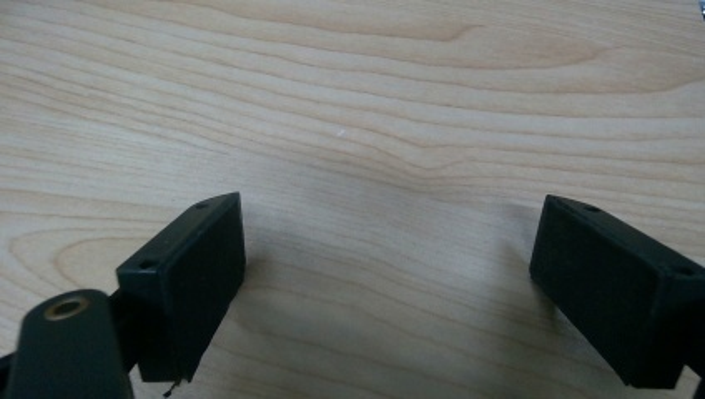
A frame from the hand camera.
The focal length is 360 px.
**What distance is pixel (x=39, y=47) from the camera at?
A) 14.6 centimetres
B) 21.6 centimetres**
A

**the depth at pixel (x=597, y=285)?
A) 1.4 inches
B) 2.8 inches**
B

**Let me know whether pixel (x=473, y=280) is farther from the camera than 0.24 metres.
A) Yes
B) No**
B

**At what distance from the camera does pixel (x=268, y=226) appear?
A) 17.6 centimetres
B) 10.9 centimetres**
B

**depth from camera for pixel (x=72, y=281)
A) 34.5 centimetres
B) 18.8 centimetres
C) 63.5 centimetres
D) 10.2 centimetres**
D

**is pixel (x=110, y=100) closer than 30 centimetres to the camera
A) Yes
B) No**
A

